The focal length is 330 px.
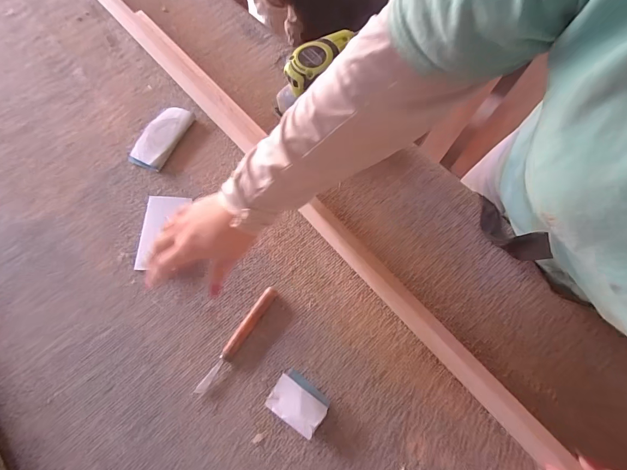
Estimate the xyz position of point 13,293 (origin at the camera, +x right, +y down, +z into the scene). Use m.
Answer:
(-0.422, 0.080, 0.478)

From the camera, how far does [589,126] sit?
176 mm

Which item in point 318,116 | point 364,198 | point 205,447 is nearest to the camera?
point 318,116

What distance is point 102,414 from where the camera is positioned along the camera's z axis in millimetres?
432

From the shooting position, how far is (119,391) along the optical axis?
0.439 m

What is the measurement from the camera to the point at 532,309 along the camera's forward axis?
0.429 meters

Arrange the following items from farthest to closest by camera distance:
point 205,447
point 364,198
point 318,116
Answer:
point 364,198
point 205,447
point 318,116

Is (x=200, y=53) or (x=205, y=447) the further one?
(x=200, y=53)

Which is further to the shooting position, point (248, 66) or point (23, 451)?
point (248, 66)

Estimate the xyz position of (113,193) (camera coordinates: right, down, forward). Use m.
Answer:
(-0.314, -0.067, 0.522)

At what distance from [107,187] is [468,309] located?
0.564 meters

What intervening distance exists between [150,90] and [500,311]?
0.659 m

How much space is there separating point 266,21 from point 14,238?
1.210 m

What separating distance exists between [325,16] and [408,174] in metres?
0.842

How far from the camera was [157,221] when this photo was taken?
0.486 m

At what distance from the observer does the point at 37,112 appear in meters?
0.573

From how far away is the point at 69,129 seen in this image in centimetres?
56.1

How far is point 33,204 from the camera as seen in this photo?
0.521 meters

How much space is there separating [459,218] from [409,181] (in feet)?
0.296

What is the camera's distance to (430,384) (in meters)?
0.421

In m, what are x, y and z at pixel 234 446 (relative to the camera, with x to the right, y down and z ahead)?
(-0.094, 0.253, 0.416)

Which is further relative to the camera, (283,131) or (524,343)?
(524,343)

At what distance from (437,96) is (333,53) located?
220 mm
